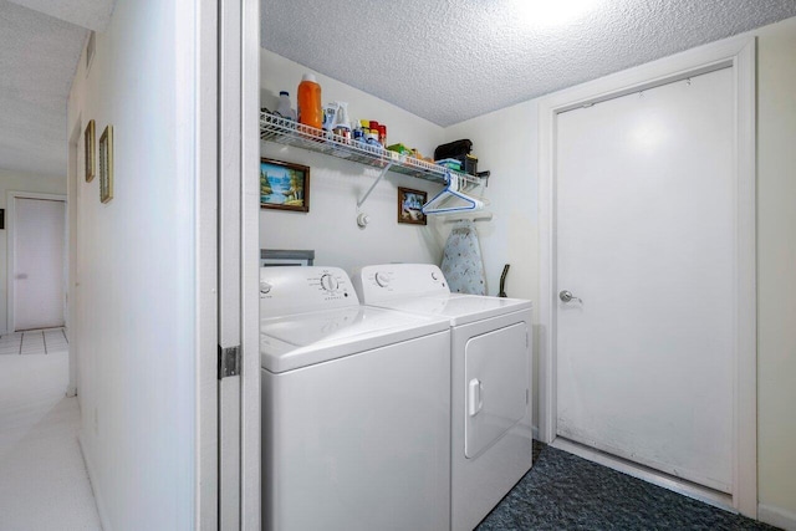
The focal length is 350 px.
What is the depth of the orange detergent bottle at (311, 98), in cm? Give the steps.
Opposite edges: (308, 73), (311, 127)
Physical span ~ 26.1 cm
Span in the image = sqrt((311 - 308)**2 + (127 - 73)**2) = 54 px
Depth = focal length * physical span / span in the image = 350 * 26.1 / 54 = 169.2 cm
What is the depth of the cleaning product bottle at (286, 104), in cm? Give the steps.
Opposite edges: (282, 90), (293, 120)
Physical span ~ 15.0 cm
Span in the image = sqrt((293 - 282)**2 + (120 - 90)**2) = 32 px
Depth = focal length * physical span / span in the image = 350 * 15.0 / 32 = 164.1 cm
